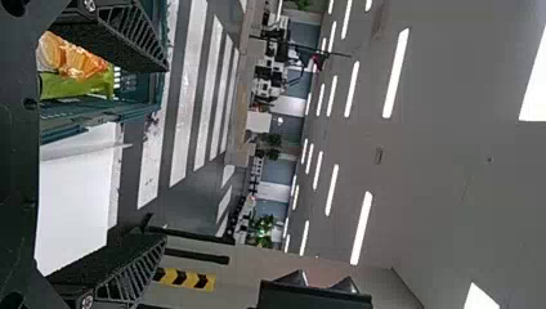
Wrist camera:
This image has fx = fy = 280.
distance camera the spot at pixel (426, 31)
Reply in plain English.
The depth is 336 cm.
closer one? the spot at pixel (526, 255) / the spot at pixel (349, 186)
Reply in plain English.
The spot at pixel (526, 255), by the look of it.
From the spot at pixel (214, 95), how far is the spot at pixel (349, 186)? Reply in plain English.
About 303 cm.
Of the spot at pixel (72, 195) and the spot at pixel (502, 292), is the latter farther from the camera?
yes
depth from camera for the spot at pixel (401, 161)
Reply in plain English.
Looks like 347 cm.
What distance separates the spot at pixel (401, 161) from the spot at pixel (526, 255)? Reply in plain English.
Straight line: 189 cm.
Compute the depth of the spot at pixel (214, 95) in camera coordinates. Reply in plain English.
463 cm, roughly.
